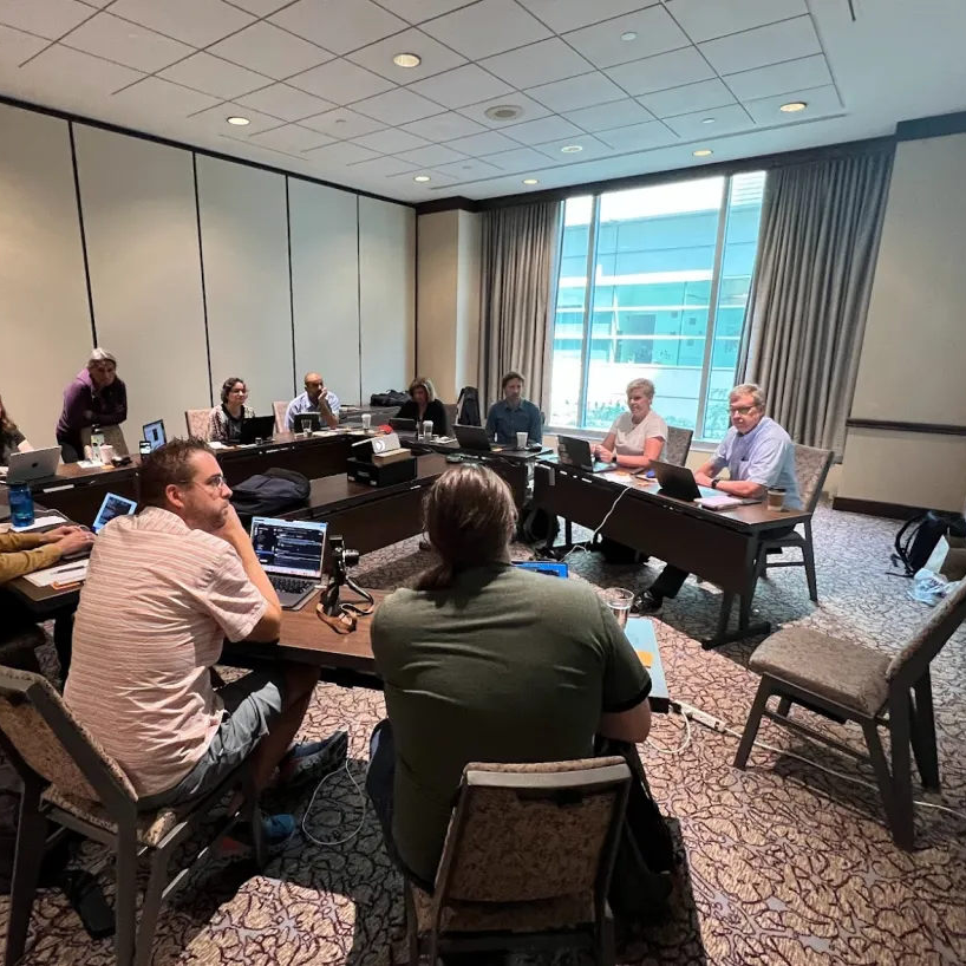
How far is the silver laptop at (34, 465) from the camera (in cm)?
329.3
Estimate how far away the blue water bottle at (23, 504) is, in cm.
259.2
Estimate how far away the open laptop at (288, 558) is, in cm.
213.3
